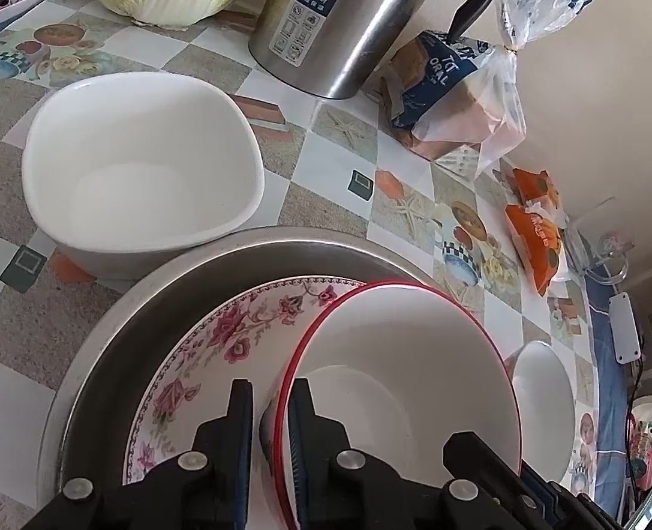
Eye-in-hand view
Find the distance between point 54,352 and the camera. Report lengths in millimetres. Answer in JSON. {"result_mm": 139}
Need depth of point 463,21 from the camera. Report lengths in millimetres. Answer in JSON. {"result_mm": 244}
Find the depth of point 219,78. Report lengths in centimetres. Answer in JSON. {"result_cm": 27.7}
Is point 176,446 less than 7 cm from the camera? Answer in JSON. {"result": false}
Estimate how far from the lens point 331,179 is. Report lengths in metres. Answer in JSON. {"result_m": 0.279}
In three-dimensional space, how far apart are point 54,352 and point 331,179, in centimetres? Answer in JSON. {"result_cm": 22.2}
